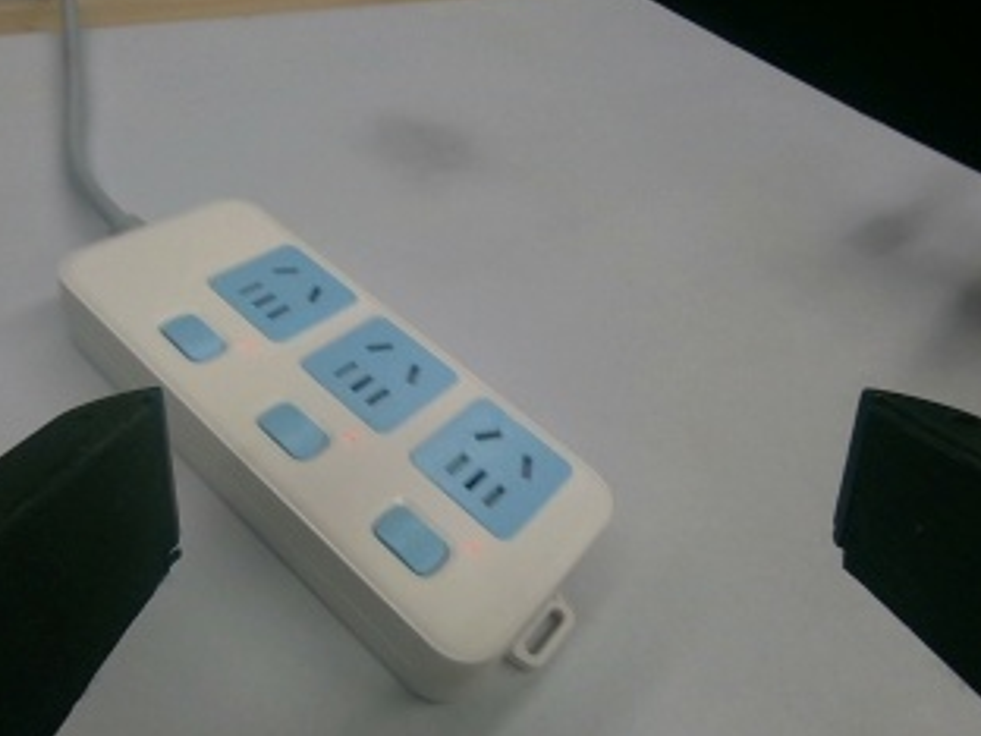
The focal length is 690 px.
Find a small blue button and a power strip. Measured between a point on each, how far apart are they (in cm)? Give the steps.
Small blue button: pixel (413, 542), depth: about 16.4 cm
Power strip: pixel (416, 498), depth: about 17.2 cm
Gap across the image: about 0.9 cm
Depth gap = 17.2 - 16.4 = 0.8 cm
Distance = sqrt(gap across the image^2 + depth gap^2) = sqrt(0.9^2 + 0.8^2) = 1.2 cm
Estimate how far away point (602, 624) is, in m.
0.191
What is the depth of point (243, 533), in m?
0.185
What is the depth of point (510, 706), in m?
0.171
